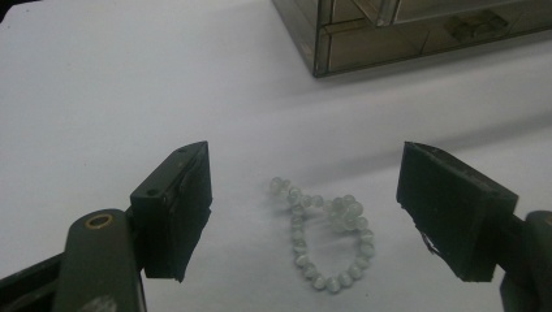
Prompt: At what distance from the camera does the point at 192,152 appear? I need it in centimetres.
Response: 8.8 centimetres

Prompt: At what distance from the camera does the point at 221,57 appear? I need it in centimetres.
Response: 22.1 centimetres

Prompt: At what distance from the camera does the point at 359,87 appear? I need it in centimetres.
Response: 19.3 centimetres

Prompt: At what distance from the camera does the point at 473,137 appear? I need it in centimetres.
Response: 16.4 centimetres

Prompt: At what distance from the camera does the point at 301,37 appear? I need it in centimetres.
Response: 20.3 centimetres

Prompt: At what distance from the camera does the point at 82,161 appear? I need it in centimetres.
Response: 16.9 centimetres

